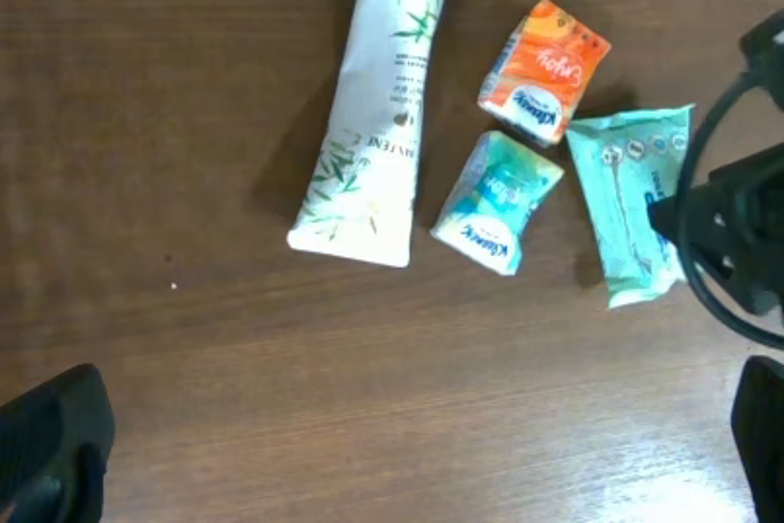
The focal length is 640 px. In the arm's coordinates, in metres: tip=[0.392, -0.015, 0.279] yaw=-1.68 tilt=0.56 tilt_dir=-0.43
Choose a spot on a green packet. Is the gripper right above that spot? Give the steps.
Green packet: at (627, 145)
Where the gripper would land: (329, 265)
Error right in the picture ≈ 0.176 m
Error up in the picture ≈ 0.075 m
Picture right, in the arm's axes = (cos(yaw), sin(yaw)) = (cos(-1.68), sin(-1.68)) = (-0.109, -0.994)
Picture up, in the arm's axes = (-sin(yaw), cos(yaw)) = (0.994, -0.109)
Move = error right * picture right + error up * picture up = 0.176 * (-0.109, -0.994) + 0.075 * (0.994, -0.109) = (0.055, -0.183) m
Goal = tip + move = (0.392, -0.015) + (0.055, -0.183) = (0.447, -0.198) m
Length of the move = sqrt(0.055^2 + (-0.183)^2) = 0.191 m
Lined up (within 0.02 m)? 0.191 >= 0.02, so no
